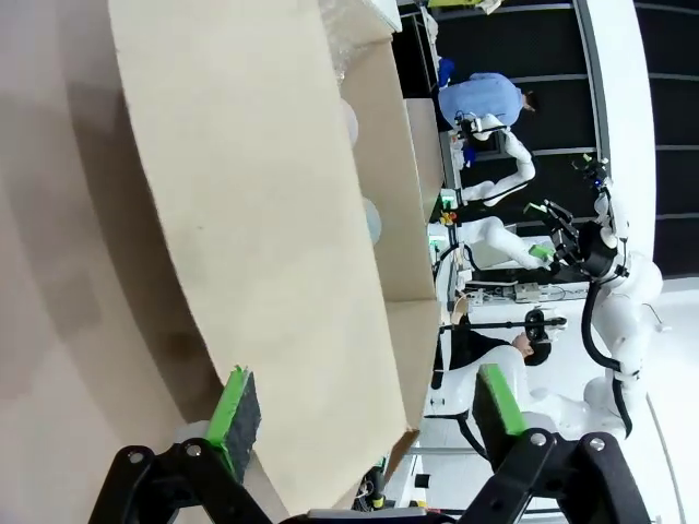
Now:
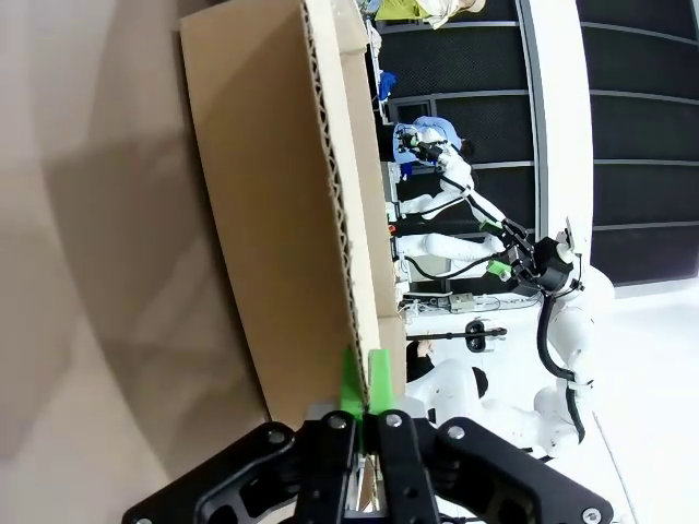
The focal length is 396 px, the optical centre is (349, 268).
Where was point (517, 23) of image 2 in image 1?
[571, 5]
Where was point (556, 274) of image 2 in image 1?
[600, 259]
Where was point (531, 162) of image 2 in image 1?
[593, 148]
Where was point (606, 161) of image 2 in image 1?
[669, 146]
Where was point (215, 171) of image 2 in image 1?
hidden
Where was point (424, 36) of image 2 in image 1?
[479, 21]
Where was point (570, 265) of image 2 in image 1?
[614, 250]
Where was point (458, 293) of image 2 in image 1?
[523, 282]
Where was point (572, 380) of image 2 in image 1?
[618, 370]
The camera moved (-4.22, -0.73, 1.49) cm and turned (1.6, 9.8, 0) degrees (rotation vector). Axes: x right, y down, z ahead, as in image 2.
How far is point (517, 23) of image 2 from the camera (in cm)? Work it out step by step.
Match in image 1: (571, 5)
Lens distortion: too large to triangulate
Depth ≈ 367.0 cm
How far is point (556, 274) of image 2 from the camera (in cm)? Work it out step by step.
Match in image 1: (600, 259)
Lens distortion: too large to triangulate
Depth ≈ 64.4 cm
